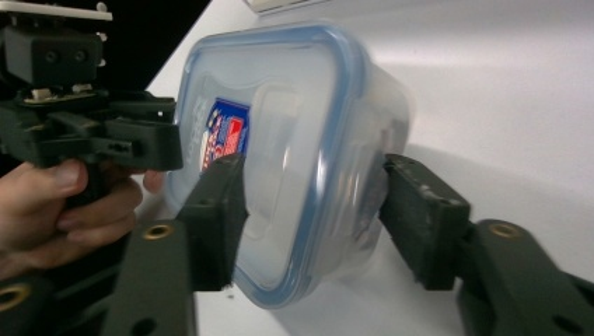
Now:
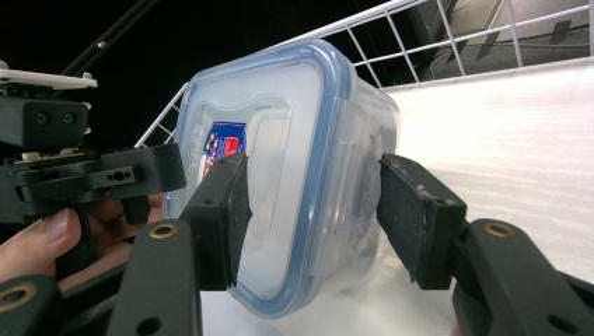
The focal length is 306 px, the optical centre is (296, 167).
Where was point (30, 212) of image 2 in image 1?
moved
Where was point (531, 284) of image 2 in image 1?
on the gripper
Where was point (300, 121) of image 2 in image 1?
moved
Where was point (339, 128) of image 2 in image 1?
moved
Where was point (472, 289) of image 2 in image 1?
on the gripper
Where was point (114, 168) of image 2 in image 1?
moved
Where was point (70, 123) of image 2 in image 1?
moved
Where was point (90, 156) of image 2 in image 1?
moved
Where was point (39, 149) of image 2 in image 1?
moved
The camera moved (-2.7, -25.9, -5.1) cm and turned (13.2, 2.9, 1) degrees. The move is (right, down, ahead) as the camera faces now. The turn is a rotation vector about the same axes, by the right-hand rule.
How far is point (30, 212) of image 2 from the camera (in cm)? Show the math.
In image 1: it moved, so can't triangulate
Depth by eye ≈ 14.1 cm
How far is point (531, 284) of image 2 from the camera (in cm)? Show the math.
In image 1: it moves with the camera, so can't triangulate
Depth by eye ≈ 5.1 cm
